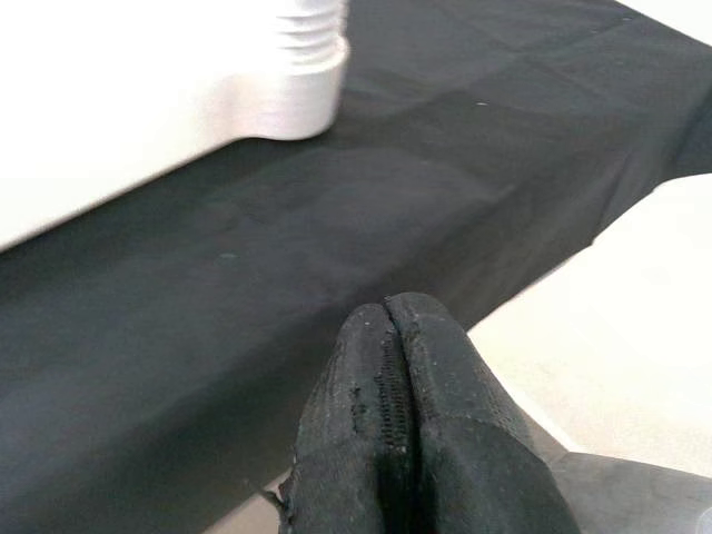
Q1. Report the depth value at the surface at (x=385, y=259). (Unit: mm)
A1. 194

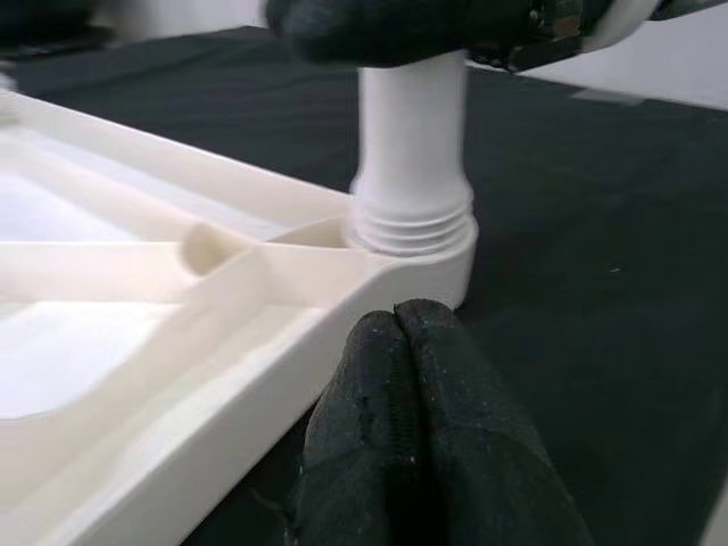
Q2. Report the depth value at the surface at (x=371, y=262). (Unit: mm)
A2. 191

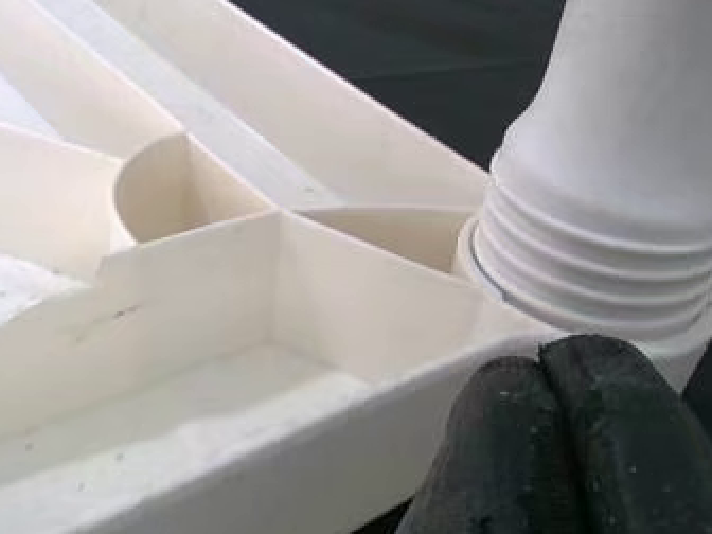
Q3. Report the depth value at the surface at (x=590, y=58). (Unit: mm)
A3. 157

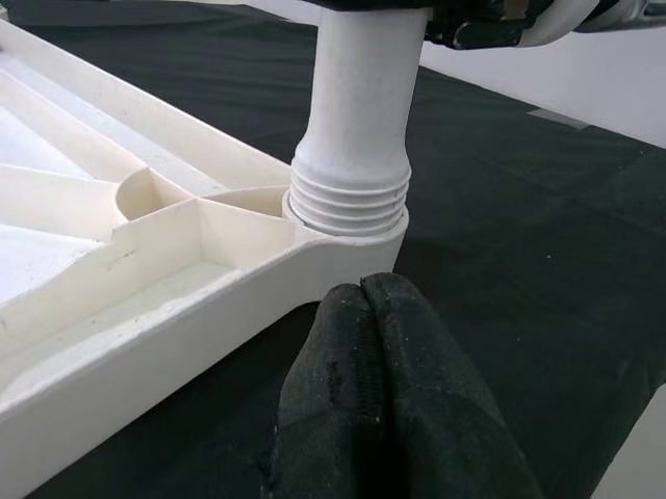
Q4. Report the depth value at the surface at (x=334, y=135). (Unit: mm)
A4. 168

